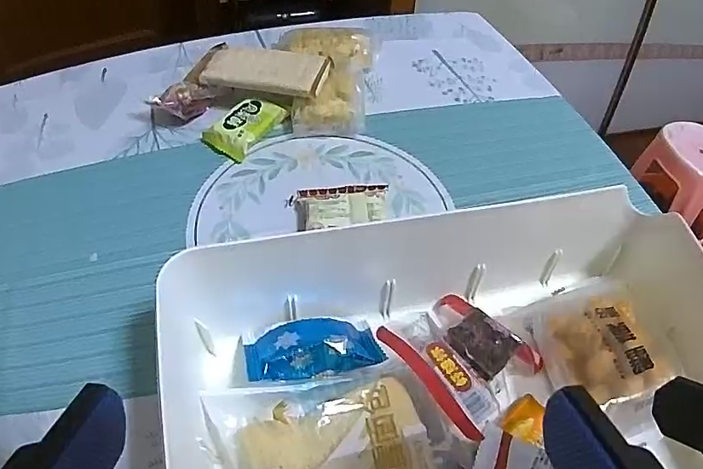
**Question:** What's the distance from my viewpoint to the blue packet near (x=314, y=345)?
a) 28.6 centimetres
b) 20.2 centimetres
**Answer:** a

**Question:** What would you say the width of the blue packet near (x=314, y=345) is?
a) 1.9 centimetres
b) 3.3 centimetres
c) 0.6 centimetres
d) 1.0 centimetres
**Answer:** b

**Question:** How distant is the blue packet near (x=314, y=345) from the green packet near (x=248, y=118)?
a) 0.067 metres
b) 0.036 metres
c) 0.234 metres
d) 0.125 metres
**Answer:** c

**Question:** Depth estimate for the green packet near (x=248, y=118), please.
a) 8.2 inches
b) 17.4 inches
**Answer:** b

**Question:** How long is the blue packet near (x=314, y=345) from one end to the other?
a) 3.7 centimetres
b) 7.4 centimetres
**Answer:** b

